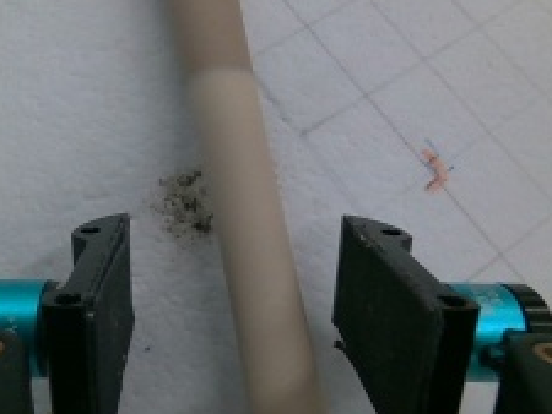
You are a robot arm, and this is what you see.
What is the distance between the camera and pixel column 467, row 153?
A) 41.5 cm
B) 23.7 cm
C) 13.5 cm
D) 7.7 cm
C) 13.5 cm
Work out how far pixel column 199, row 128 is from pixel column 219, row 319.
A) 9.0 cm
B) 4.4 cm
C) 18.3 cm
B) 4.4 cm
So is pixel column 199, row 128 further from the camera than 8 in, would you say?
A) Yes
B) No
B) No
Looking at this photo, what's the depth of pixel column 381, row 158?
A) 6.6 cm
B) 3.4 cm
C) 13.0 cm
C) 13.0 cm
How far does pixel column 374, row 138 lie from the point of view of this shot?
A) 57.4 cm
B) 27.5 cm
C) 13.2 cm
C) 13.2 cm
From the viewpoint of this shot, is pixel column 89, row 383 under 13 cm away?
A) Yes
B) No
A) Yes
